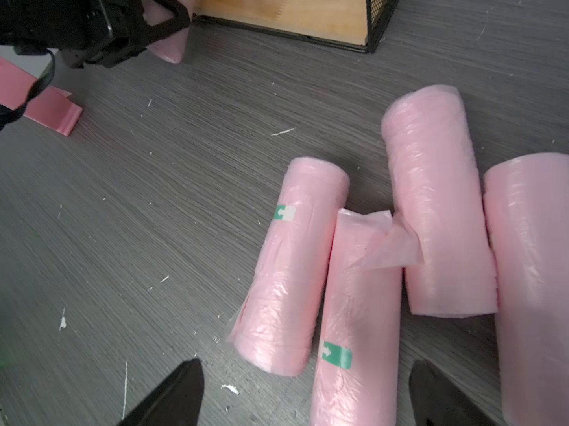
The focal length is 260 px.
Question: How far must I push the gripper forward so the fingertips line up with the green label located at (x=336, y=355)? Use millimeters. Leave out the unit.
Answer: 42

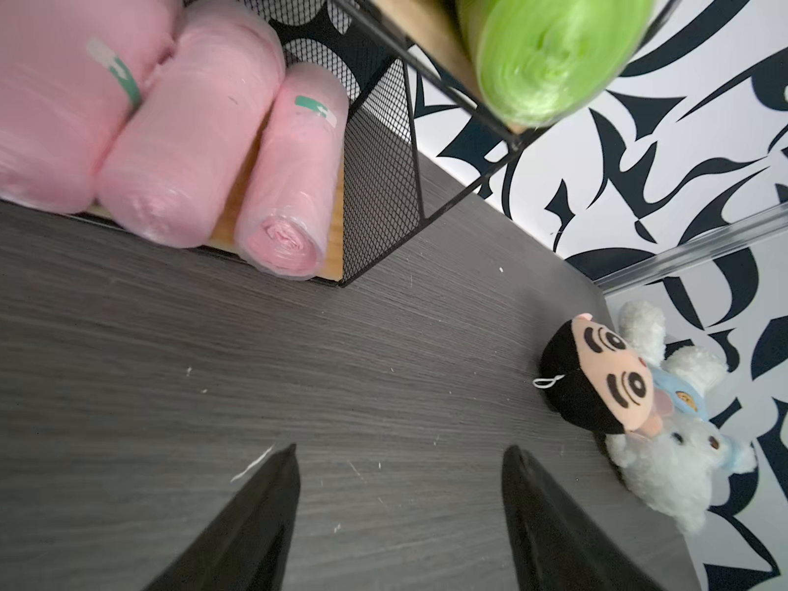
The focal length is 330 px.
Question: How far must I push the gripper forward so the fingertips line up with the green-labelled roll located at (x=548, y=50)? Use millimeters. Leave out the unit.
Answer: 39

